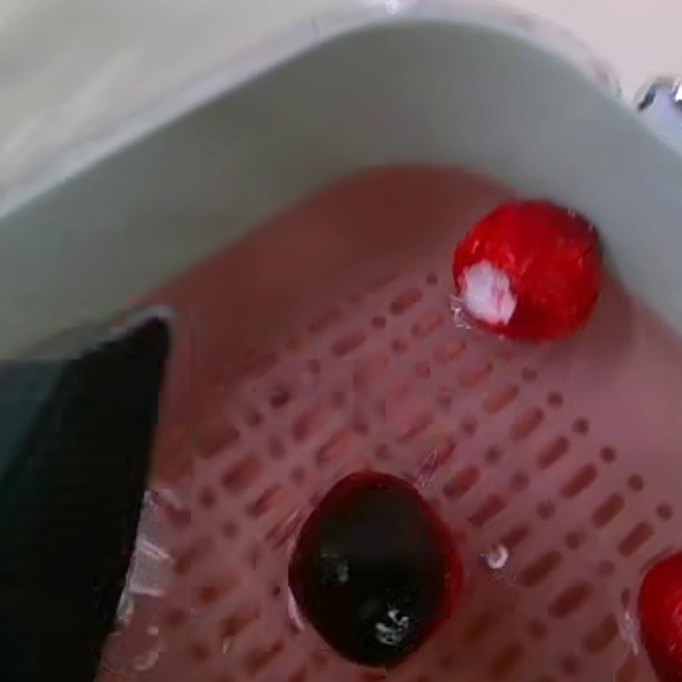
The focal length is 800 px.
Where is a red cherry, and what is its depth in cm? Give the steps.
Location: (528, 266)
Endpoints: (453, 270), (601, 270)
Size in the image = 601 - 453 = 148 px
Real size ≈ 3.0 cm
Distance = focal length · real size / size in the image = 800 · 3.0 / 148 = 16.2 cm
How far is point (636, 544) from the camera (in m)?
0.150
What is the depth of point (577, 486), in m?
0.155
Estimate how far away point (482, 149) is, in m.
0.166
